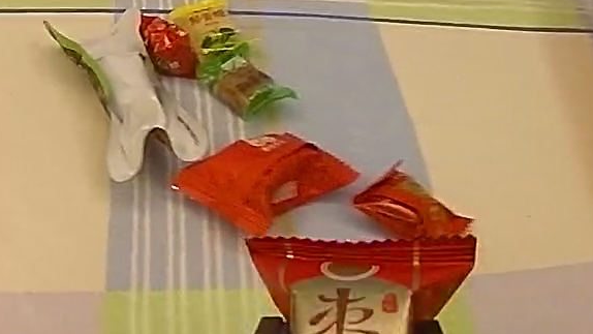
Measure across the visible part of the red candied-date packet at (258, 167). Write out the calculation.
Real span ≈ 3.5 cm
Opposite edges: (242, 139), (283, 212)
Apparent span = √((283 − 242)² + (212 − 139)²) = 84 px
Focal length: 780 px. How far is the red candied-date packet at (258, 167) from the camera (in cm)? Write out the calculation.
Distance from the camera = focal length × real span ÷ apparent span = 780 × 3.5 ÷ 84 = 32.5 cm
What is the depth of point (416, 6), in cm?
46.2
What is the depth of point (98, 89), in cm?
34.5
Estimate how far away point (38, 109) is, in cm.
34.1
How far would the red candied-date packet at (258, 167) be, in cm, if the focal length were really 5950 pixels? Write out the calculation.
Distance from the camera = focal length × real span ÷ apparent span = 5950 × 3.5 ÷ 84 = 247.9 cm
